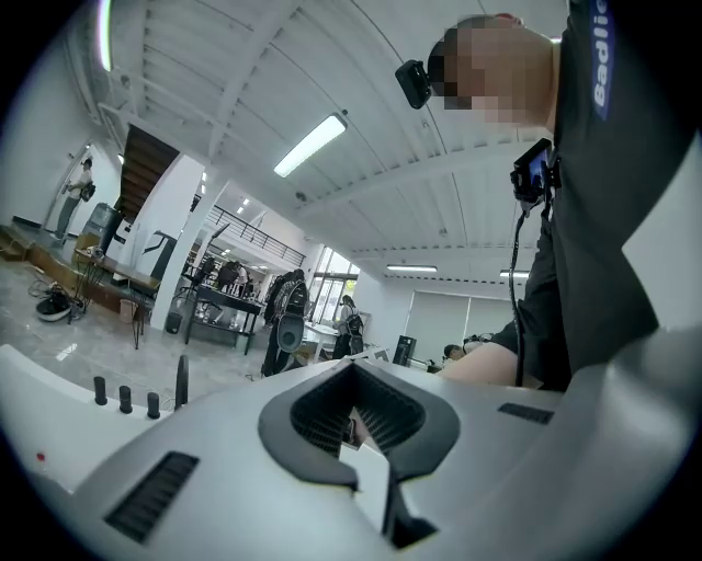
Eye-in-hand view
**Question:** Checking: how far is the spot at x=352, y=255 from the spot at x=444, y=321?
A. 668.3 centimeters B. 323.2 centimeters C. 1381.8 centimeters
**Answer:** B

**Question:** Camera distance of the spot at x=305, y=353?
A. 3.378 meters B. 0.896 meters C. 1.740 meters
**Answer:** A

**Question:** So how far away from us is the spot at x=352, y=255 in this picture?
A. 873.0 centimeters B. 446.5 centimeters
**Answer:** B

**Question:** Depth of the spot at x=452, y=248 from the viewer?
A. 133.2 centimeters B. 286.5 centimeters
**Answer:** B

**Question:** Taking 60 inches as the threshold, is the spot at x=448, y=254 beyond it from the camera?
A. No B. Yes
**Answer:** B

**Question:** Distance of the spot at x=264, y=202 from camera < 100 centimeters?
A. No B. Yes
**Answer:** A

